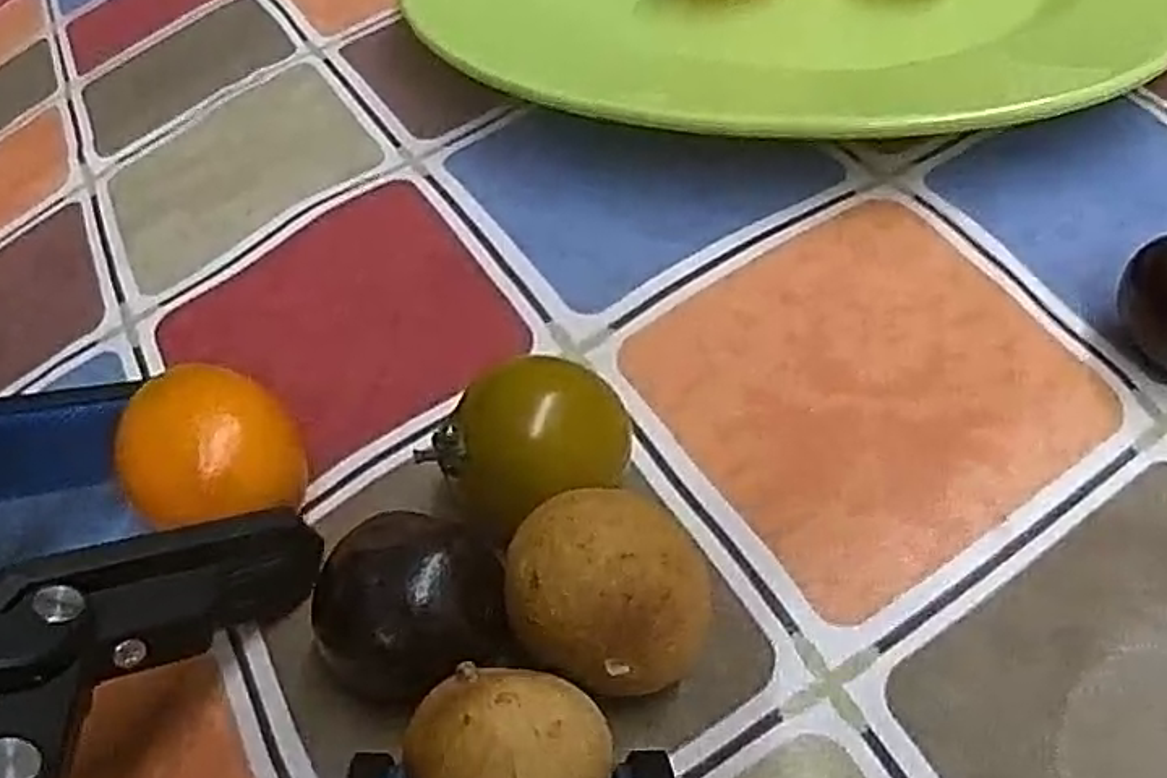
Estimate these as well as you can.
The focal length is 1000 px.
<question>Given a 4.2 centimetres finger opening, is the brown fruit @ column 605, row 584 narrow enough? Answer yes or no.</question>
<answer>yes</answer>
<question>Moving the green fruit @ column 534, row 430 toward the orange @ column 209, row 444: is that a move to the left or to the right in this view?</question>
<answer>left</answer>
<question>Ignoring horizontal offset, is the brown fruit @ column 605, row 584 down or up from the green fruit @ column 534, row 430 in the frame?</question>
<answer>down</answer>
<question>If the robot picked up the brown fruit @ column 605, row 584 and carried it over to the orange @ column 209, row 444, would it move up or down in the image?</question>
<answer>up</answer>
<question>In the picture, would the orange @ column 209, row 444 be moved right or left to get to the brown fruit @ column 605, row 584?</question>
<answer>right</answer>
